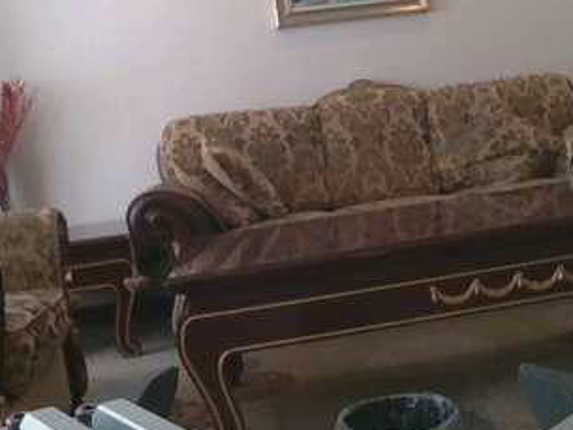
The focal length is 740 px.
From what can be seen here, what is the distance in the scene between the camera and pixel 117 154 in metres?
3.690

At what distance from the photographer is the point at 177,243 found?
2.869 metres

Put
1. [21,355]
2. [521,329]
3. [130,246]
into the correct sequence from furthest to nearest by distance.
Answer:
[130,246], [521,329], [21,355]

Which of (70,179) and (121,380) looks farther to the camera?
(70,179)

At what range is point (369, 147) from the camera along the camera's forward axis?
3491mm

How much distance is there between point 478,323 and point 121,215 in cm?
185.6

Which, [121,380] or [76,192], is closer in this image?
[121,380]

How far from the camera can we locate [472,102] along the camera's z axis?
11.485 feet

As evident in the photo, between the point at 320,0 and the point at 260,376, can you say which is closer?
the point at 260,376

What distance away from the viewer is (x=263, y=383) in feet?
7.974

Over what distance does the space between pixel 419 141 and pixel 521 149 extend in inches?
18.59

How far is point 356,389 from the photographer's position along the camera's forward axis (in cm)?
225.2

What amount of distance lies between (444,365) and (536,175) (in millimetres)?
1365

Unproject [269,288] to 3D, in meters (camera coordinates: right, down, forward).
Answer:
(-0.038, 0.171, 1.729)

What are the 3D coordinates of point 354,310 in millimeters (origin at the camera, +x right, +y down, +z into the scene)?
(162, 228, 1757)

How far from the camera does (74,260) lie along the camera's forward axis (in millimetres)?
2934

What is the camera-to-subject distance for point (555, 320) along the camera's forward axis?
2.649 meters

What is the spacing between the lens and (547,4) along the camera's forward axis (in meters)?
3.797

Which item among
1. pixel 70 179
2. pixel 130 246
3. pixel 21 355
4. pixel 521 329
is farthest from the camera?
pixel 70 179

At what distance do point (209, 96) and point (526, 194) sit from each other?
1852 millimetres

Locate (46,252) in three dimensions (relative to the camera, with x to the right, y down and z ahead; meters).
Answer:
(-0.727, 0.114, 2.270)

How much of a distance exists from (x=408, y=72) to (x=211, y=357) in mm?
2434

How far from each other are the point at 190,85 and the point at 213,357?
220.9cm
